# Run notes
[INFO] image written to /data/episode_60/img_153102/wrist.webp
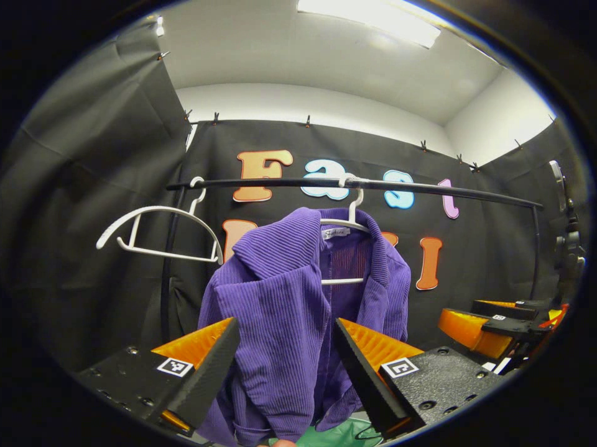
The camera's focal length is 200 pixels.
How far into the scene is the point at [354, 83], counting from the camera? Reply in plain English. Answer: The point at [354, 83] has a depth from the camera of 5.7 feet.
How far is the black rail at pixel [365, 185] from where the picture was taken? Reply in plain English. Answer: The camera sees the black rail at pixel [365, 185] at a depth of 1.0 feet.
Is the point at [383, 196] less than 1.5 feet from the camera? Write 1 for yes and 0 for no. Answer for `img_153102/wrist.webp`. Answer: 0
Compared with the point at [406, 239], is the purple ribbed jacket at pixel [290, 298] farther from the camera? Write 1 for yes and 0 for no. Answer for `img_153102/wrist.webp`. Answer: 0
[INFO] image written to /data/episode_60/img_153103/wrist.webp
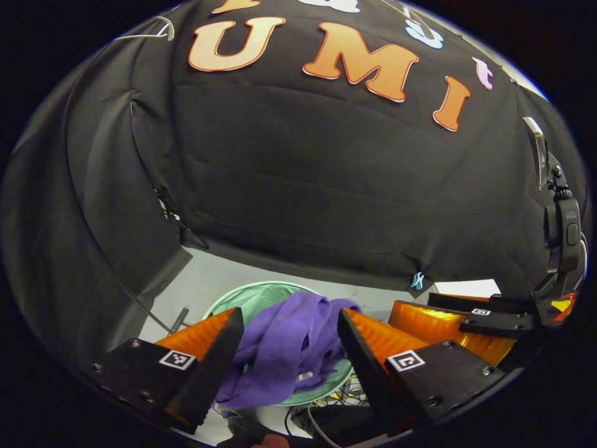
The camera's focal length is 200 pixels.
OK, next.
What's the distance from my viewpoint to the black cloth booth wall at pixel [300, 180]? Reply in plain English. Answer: From where the picture was taken, the black cloth booth wall at pixel [300, 180] is about 2.3 feet away.
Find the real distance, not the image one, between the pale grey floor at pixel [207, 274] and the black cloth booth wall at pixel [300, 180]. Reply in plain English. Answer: As the crow flies, the pale grey floor at pixel [207, 274] to the black cloth booth wall at pixel [300, 180] is 2.4 feet.
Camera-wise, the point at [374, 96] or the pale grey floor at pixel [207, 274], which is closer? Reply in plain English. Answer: Of the pale grey floor at pixel [207, 274] and the point at [374, 96], the one nearer the lens is the point at [374, 96].
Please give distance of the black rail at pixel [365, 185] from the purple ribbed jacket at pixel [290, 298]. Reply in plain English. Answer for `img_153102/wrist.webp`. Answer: Measured point to point, the black rail at pixel [365, 185] and the purple ribbed jacket at pixel [290, 298] are 0.7 feet apart.
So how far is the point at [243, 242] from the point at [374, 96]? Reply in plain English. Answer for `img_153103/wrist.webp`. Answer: distance from the point at [243, 242] to the point at [374, 96] is roughly 3.0 feet
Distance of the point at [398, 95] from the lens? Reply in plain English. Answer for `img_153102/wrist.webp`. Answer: The point at [398, 95] lies at roughly 5.8 feet from the camera.
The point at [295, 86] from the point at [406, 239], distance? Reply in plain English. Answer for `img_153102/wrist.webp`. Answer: Between the point at [295, 86] and the point at [406, 239], the distance is 7.5 feet.
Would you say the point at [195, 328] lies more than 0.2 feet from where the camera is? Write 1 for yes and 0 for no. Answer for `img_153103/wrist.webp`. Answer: 1
